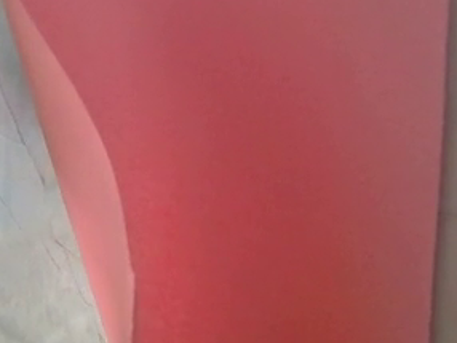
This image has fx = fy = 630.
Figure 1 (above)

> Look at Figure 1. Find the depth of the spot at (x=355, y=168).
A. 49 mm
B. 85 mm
B
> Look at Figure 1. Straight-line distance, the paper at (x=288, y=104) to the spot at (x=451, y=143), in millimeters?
22 mm
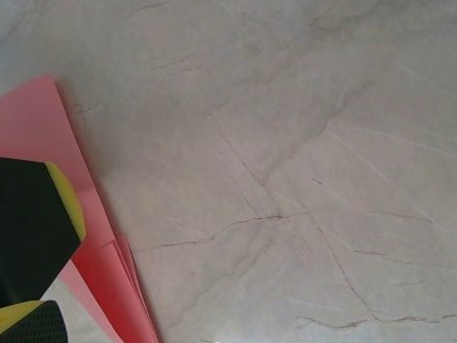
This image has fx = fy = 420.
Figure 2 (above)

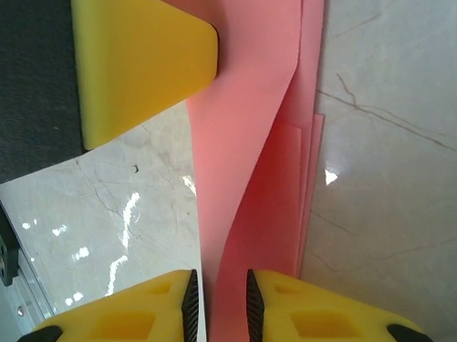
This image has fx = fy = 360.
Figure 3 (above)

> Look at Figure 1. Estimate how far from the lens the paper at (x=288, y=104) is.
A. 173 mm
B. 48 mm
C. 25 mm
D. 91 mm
D
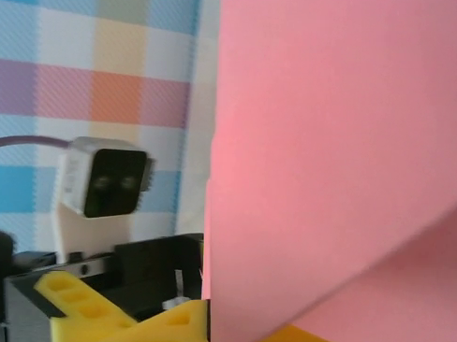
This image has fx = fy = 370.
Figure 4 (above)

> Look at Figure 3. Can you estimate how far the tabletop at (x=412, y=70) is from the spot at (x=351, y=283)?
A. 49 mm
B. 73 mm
A
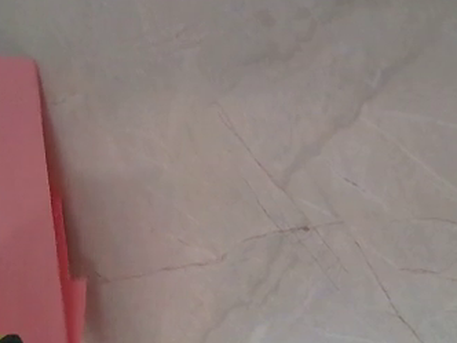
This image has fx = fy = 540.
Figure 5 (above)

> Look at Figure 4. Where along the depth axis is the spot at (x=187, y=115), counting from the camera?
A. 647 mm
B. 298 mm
A
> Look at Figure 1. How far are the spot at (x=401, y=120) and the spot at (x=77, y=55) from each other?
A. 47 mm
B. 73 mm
B
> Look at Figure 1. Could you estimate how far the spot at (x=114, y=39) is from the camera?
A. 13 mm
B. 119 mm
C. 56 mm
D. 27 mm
B
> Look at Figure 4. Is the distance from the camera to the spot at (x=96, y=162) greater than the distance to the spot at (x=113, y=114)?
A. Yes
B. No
B
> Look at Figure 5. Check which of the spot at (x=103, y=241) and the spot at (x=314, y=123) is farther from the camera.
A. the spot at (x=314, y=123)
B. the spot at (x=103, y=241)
B
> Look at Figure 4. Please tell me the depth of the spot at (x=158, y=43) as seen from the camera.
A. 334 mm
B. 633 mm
B
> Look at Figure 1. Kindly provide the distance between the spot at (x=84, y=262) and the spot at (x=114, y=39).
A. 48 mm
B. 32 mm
A
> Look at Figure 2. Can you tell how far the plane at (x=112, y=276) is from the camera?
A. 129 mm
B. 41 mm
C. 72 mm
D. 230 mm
D
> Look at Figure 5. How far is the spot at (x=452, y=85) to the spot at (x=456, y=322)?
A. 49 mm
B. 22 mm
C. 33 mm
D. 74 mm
D
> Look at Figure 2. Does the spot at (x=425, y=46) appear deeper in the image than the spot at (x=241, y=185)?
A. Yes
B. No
B
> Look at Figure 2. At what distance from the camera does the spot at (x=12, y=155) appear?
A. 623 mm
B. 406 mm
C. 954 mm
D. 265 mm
D
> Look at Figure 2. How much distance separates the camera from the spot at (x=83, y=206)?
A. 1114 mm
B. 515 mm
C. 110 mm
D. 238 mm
D
